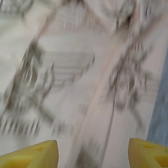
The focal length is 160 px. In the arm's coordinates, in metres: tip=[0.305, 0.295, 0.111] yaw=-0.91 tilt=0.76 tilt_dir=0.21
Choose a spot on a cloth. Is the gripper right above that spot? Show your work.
Cloth: pixel (63, 90)
Spot straight below the gripper: (61, 137)
Gap right in the picture ≈ 0.000 m
Gap up in the picture ≈ 0.051 m
Picture right, in the arm's axes = (cos(yaw), sin(yaw)) = (cos(-0.91), sin(-0.91)) = (0.614, -0.790)
Picture up, in the arm's axes = (-sin(yaw), cos(yaw)) = (0.790, 0.614)
Move = gap right · picture right + gap up · picture up = 0.000 · (0.614, -0.790) + 0.051 · (0.790, 0.614) = (0.040, 0.031) m
New position = tip + move = (0.305, 0.295) + (0.040, 0.031) = (0.345, 0.326) m
Length of the move = √(0.040² + 0.031²) = 0.051 m
Lined up (within 0.02 m)? 0.051 ≥ 0.02, so no
